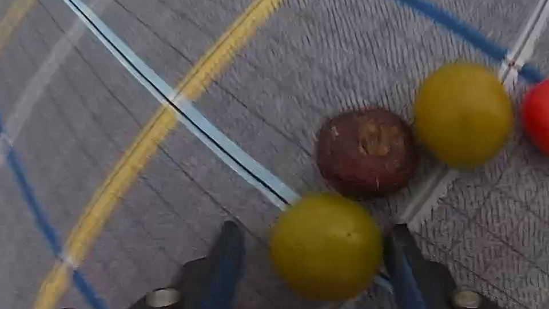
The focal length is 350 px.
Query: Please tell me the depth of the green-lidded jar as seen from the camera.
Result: I don't see the green-lidded jar anywhere in the frame.
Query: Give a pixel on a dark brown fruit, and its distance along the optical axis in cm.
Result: (367,153), 11.1 cm
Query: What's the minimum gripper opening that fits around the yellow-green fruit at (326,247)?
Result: About 3.4 cm
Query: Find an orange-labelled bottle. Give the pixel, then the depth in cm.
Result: I don't see an orange-labelled bottle.
